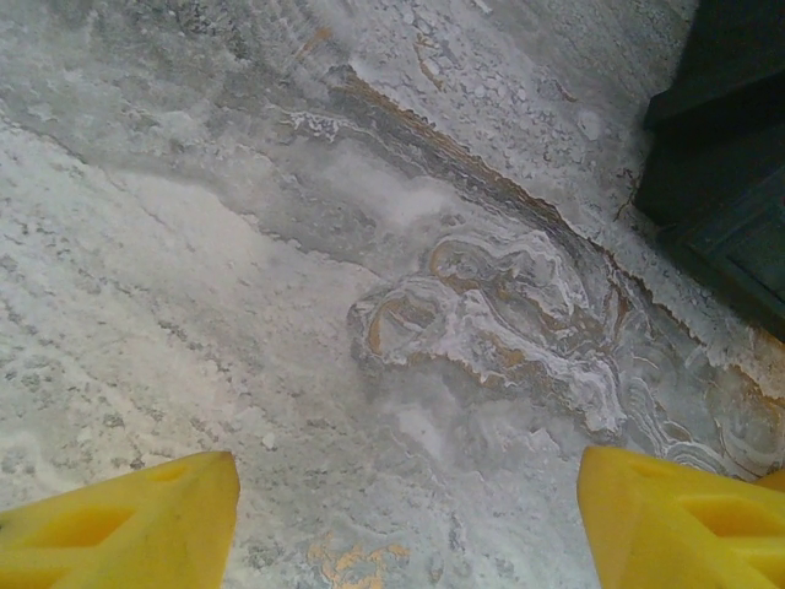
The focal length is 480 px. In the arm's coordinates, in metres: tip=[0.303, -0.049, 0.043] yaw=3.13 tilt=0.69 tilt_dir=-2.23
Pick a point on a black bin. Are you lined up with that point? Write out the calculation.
Black bin: at (725, 160)
Spot straight below the gripper: (349, 444)
Error right in the image ≈ 0.109 m
Error up in the image ≈ 0.081 m
Image right, in the arm's axes = (cos(yaw), sin(yaw)) = (cos(3.13), sin(3.13)) = (-1.000, 0.012)
Image up, in the arm's axes = (-sin(yaw), cos(yaw)) = (-0.012, -1.000)
Move = error right · image right + error up · image up = 0.109 · (-1.000, 0.012) + 0.081 · (-0.012, -1.000) = (-0.110, -0.080) m
New position = tip + move = (0.303, -0.049) + (-0.110, -0.080) = (0.193, -0.129) m
Distance to move = √((-0.110)² + (-0.080)²) = 0.136 m
Lined up (within 0.02 m)? 0.136 ≥ 0.02, so no
